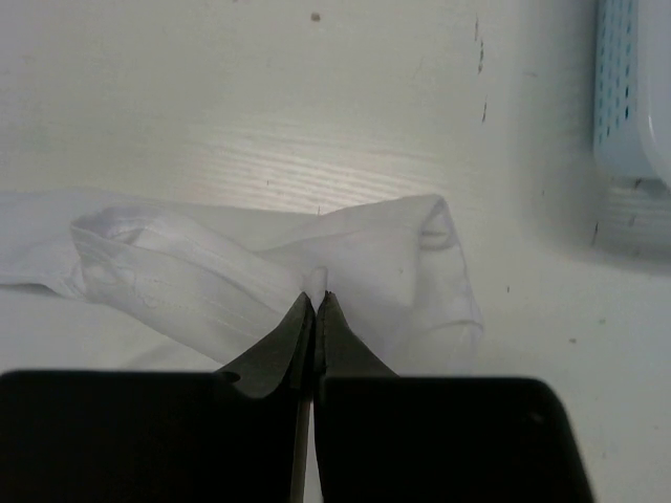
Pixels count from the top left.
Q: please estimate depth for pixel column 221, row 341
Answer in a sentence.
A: From the lens, pixel column 221, row 341 is about 23.7 cm away.
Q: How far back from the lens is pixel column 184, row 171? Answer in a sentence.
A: The camera depth at pixel column 184, row 171 is 27.0 cm.
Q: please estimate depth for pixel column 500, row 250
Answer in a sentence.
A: Along the camera's viewing axis, pixel column 500, row 250 is 25.9 cm out.
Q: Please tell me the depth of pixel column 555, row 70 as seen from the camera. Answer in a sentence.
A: Pixel column 555, row 70 appears at a camera distance of 26.0 cm.
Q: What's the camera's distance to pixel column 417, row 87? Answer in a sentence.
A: The distance between the lens and pixel column 417, row 87 is 26.4 cm.
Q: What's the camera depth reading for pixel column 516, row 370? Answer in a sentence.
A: From the viewpoint of this photo, pixel column 516, row 370 is 25.7 cm away.
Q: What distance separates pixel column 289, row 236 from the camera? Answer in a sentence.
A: The depth of pixel column 289, row 236 is 26.2 cm.
